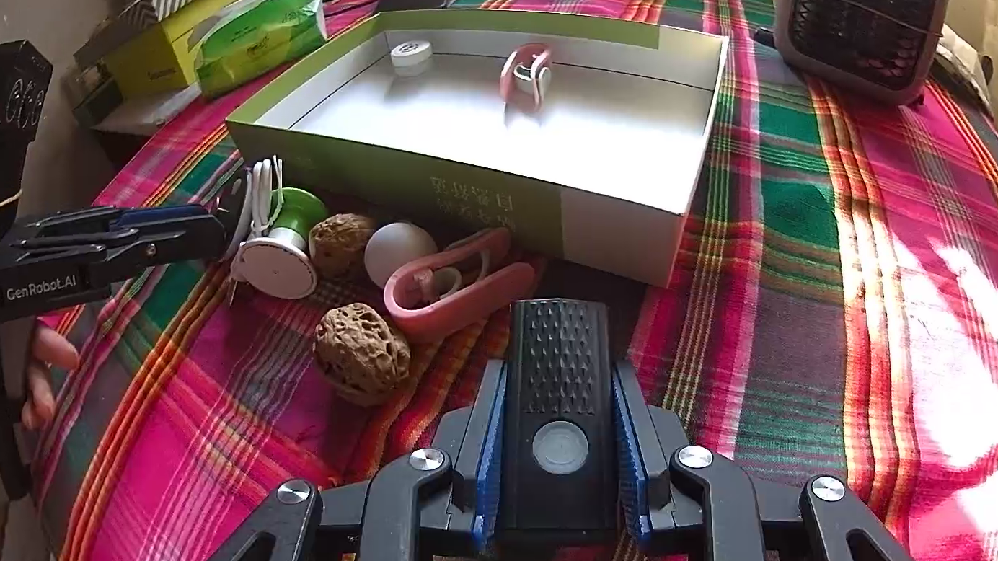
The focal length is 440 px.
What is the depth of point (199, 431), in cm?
11.8
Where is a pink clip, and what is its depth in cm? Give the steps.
Position in the image: (435, 294)
Endpoints: (443, 251), (476, 321)
Apparent span = sqrt((476 - 443)^2 + (321 - 251)^2) = 77 px
True span: about 2.6 cm
Distance = focal length * true span / apparent span = 440 * 2.6 / 77 = 14.9 cm
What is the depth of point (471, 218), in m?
0.160
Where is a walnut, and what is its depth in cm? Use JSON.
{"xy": [363, 356], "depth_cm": 11.1}
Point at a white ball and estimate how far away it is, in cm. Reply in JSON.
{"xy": [399, 242], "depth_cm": 14.1}
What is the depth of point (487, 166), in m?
0.138
